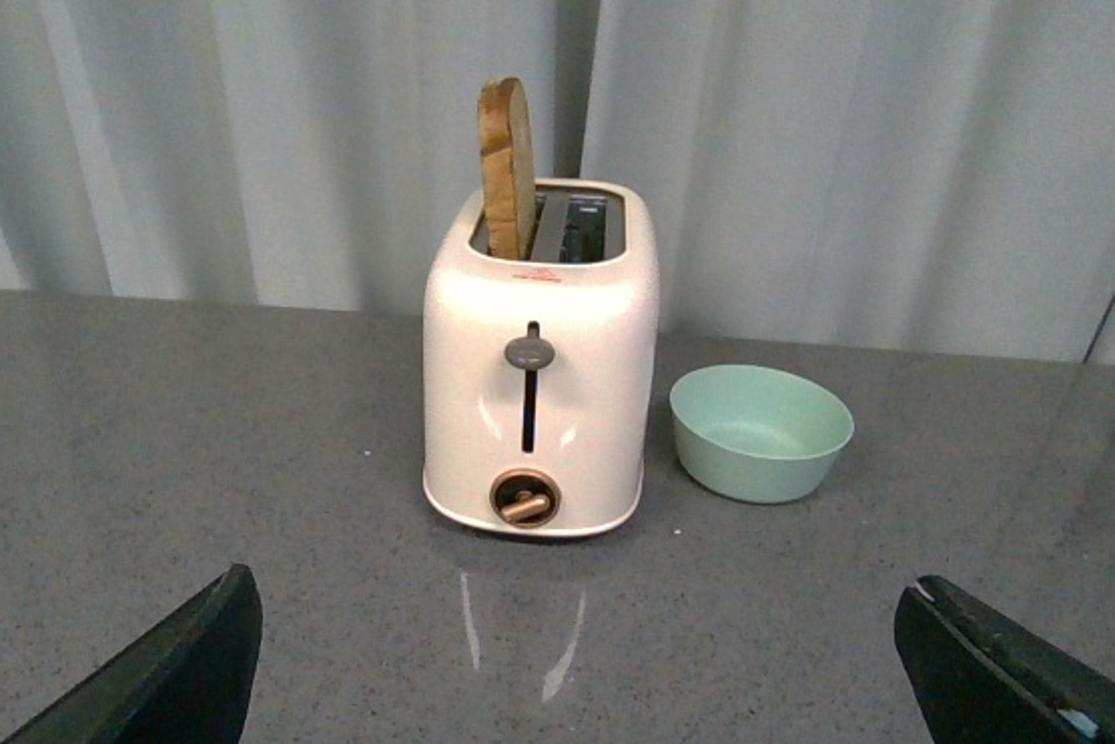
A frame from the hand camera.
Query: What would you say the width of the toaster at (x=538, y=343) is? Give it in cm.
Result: 12.0 cm
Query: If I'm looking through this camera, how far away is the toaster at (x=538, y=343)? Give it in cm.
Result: 37.9 cm
